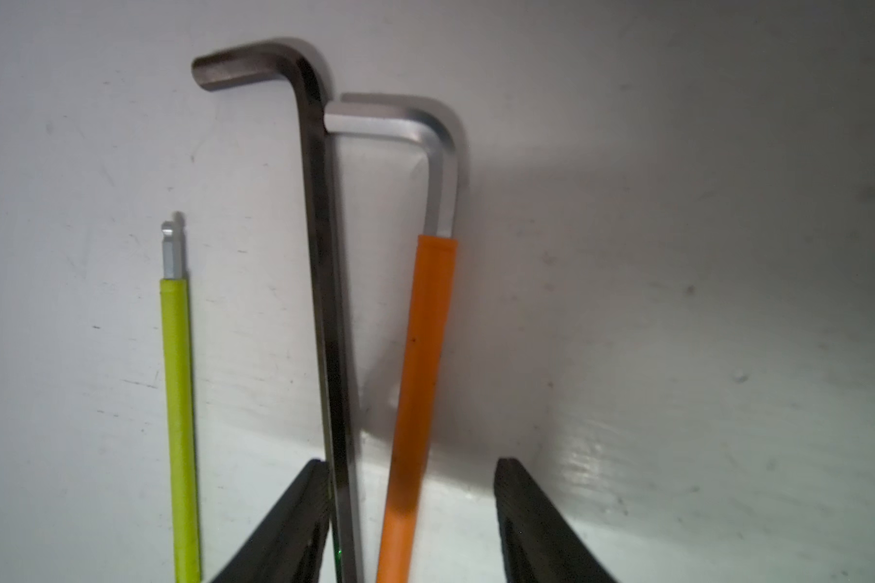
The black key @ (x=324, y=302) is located 5 cm from the end effector's fingertips.
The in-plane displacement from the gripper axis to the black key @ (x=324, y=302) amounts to 3 cm left and 4 cm up.
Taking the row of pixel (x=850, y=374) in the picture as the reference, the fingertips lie below it.
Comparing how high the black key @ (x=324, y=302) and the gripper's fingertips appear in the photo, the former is higher.
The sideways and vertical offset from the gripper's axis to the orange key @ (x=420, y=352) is 0 cm right and 3 cm up.
